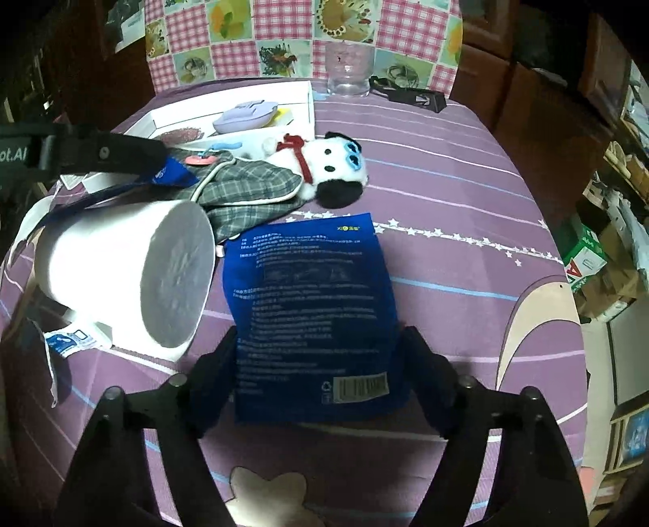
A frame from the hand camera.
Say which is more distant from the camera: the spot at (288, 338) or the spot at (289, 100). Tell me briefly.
That's the spot at (289, 100).
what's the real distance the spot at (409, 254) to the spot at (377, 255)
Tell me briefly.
Straight line: 2.4 centimetres.
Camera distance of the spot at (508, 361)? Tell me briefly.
Depth: 10.7 centimetres.
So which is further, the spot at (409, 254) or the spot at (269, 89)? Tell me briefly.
Probably the spot at (269, 89).
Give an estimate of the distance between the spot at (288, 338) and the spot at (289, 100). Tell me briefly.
Around 34.0 centimetres.
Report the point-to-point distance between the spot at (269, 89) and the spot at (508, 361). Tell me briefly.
They're about 40.4 centimetres apart.
